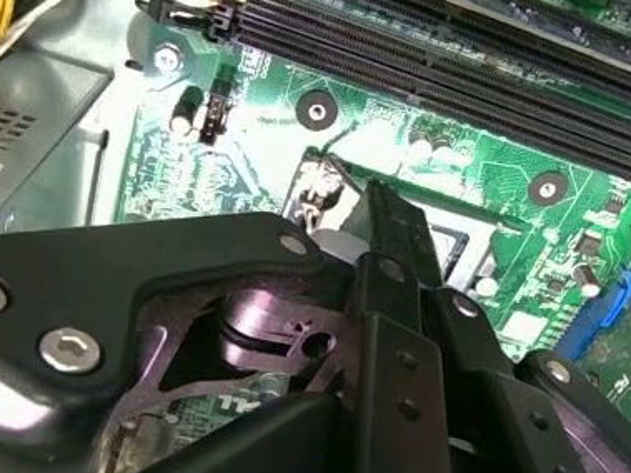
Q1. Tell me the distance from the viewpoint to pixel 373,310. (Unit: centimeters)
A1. Roughly 10.7 centimeters

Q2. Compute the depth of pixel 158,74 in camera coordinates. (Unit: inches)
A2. Roughly 7.4 inches

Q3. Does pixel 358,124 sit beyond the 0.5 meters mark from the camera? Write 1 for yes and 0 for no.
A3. 0

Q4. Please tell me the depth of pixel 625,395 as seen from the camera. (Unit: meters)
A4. Roughly 0.194 meters

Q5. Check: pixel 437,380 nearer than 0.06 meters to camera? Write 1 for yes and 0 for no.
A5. 0

